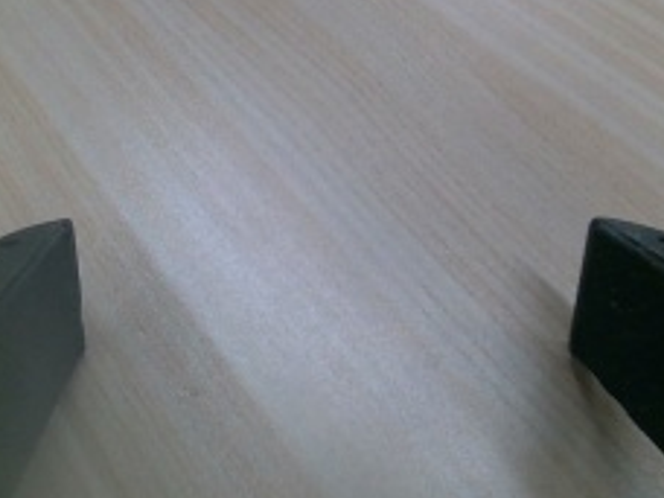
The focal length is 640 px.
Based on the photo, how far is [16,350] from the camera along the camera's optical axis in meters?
0.068

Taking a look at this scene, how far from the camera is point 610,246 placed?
85 millimetres

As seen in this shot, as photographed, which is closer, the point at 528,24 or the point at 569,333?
the point at 569,333

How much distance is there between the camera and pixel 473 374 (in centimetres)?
10.4

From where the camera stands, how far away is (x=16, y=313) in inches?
2.68

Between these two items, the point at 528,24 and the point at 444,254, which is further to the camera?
the point at 528,24

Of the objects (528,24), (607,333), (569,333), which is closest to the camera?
(607,333)

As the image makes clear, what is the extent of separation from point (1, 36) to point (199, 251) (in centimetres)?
6.9

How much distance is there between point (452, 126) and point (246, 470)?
0.242 ft

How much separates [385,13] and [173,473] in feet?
0.334

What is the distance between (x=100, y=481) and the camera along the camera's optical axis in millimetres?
92

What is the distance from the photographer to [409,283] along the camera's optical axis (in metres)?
0.110

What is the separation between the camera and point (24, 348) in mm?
70

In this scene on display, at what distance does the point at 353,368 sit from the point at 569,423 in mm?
34

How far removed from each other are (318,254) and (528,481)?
0.047 m

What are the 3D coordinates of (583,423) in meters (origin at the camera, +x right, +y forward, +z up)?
(0.038, 0.102, -0.027)

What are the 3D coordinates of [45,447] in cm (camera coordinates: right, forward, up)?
(-4.3, 9.3, -3.0)

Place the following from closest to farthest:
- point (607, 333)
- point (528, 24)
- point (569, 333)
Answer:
1. point (607, 333)
2. point (569, 333)
3. point (528, 24)

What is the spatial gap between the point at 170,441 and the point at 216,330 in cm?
1.9

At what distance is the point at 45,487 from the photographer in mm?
91

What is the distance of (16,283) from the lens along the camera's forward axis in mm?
68

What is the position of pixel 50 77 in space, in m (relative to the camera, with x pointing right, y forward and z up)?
(-0.058, 0.123, 0.035)
